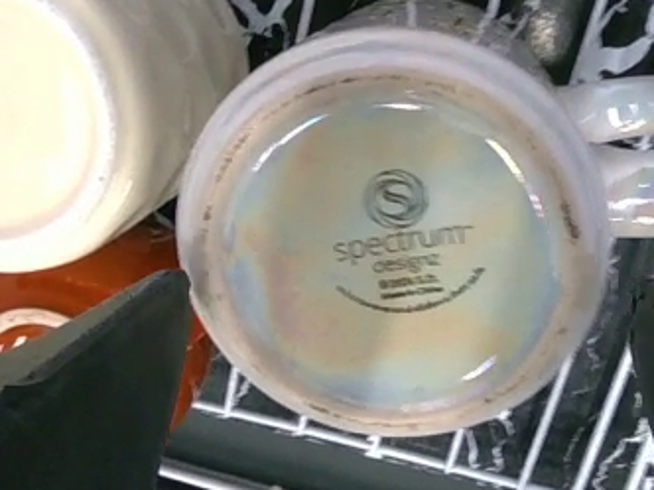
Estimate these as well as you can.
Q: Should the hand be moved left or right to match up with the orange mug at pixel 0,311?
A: Left.
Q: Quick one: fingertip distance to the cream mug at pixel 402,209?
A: About 17 mm.
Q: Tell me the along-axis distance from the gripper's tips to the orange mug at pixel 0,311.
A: About 38 mm.
